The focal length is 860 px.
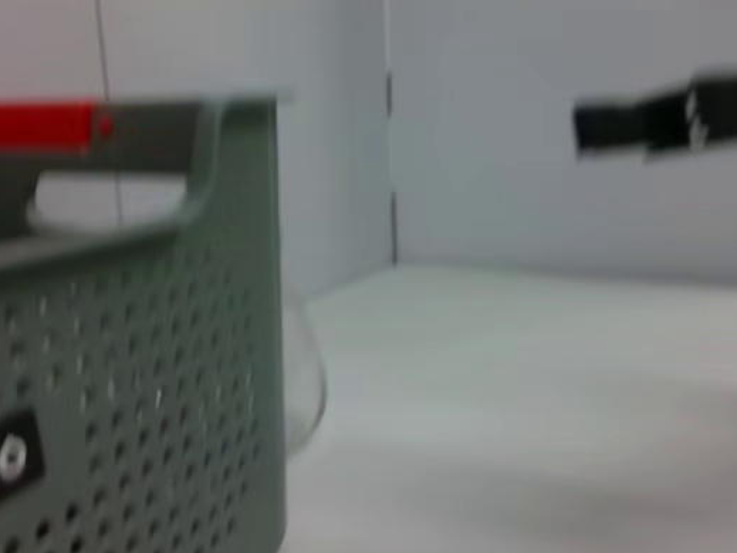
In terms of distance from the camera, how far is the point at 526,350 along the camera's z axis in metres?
0.63

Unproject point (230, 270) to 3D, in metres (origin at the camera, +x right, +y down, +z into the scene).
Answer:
(-0.048, -0.002, 0.299)

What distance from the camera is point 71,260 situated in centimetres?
23.0

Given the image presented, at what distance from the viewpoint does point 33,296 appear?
0.22 meters

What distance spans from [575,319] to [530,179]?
7.77 inches

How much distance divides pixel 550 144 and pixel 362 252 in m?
0.21

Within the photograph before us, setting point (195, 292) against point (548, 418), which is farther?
point (548, 418)

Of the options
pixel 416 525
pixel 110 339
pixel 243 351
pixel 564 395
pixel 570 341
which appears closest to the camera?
pixel 110 339

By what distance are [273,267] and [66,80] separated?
0.945 ft

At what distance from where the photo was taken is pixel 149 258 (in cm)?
26.0

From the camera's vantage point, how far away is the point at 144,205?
1.984 feet

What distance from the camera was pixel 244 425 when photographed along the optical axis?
0.32 meters

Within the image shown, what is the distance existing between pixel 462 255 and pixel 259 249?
1.965ft

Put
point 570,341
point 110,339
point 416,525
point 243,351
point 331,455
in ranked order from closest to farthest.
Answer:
point 110,339 < point 243,351 < point 416,525 < point 331,455 < point 570,341

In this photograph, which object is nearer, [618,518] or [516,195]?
[618,518]

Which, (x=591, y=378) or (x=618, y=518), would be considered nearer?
(x=618, y=518)

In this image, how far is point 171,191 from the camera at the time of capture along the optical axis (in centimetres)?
62.5

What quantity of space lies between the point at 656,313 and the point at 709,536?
1.166 ft

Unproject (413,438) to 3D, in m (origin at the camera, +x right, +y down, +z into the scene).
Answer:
(0.025, 0.089, 0.481)

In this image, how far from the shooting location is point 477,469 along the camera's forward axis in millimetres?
440

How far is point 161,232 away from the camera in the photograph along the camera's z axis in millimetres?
261

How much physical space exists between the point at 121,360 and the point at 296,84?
536 mm

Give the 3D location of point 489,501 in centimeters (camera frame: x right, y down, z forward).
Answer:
(5.6, 10.5, 40.9)
